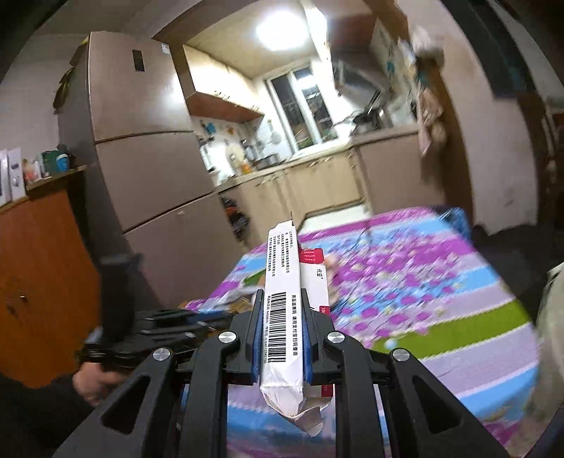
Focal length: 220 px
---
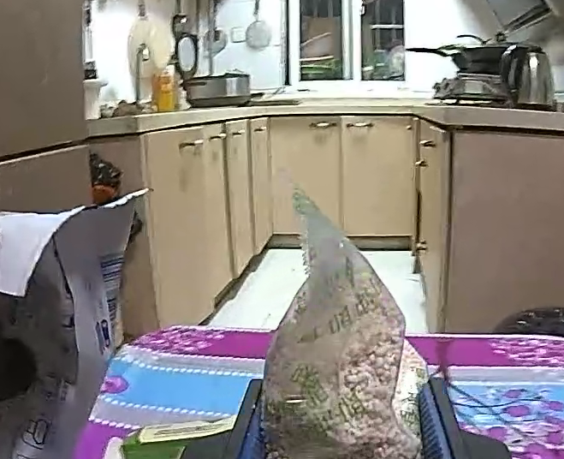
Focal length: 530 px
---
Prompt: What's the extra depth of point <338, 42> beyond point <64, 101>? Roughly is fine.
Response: 227 centimetres.

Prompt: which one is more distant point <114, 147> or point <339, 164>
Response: Point <339, 164>.

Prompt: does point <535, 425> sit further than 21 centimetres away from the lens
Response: Yes.

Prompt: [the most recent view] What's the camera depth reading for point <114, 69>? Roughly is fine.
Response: 220 centimetres.

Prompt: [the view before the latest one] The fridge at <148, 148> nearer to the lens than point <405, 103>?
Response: Yes.

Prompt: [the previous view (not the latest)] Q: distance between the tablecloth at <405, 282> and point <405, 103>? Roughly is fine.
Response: 166 centimetres.

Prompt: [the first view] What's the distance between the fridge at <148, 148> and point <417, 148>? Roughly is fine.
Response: 141 centimetres.

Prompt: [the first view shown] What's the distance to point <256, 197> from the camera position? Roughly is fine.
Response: 165 centimetres.

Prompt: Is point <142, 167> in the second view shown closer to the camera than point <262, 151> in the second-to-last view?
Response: Yes.

